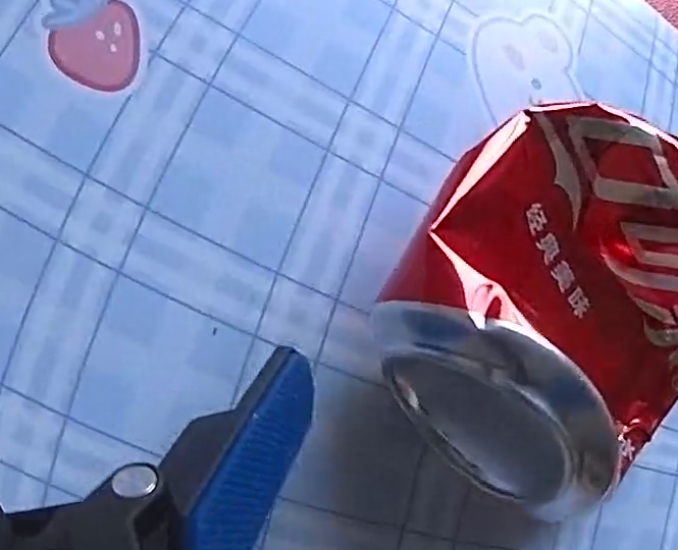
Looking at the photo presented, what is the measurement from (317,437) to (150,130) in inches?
3.29

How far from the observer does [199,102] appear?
15.1 centimetres

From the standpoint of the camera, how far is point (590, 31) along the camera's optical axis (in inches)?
8.16

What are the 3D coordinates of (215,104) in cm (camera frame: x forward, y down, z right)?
(15.3, -4.1, -3.2)

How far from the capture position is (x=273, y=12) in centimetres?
16.1

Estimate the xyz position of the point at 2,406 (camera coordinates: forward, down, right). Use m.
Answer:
(0.125, 0.031, -0.078)

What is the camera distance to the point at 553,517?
0.441ft

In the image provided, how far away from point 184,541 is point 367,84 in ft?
0.429

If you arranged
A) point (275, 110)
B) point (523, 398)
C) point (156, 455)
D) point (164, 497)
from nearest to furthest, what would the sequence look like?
point (164, 497) → point (523, 398) → point (156, 455) → point (275, 110)

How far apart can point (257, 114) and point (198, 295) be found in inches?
1.88

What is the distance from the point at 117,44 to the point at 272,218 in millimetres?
59

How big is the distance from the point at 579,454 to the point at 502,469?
0.020 meters

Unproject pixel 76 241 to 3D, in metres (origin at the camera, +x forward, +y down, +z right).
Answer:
(0.137, -0.006, -0.061)

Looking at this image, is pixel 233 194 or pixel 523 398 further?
pixel 233 194

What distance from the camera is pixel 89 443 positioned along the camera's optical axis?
132 millimetres

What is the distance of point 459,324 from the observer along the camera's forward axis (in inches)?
4.64

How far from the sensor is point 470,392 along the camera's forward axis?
122 mm

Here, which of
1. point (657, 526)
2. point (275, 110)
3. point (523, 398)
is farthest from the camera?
point (657, 526)

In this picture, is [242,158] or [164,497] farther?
[242,158]

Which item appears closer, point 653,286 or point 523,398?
point 523,398

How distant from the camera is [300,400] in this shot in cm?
11.8

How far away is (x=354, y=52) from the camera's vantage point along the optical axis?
0.553 ft

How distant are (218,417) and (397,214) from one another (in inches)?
3.42
